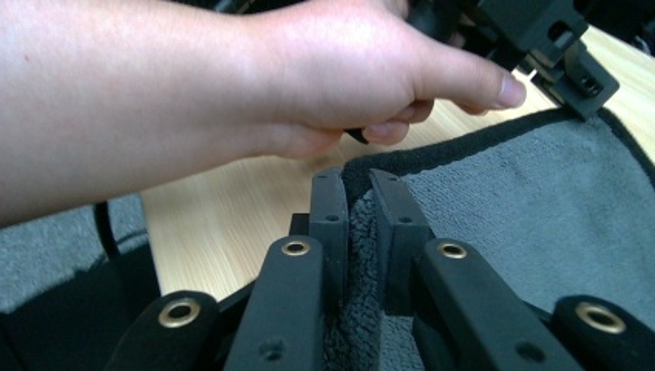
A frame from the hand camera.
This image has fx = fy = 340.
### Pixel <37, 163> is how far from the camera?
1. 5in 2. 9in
1

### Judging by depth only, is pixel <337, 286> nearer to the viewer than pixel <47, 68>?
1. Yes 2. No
1

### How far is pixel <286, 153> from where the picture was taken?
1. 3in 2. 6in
2

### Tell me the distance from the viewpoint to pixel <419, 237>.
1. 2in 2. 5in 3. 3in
3

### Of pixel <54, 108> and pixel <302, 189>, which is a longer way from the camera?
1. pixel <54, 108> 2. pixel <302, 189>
2

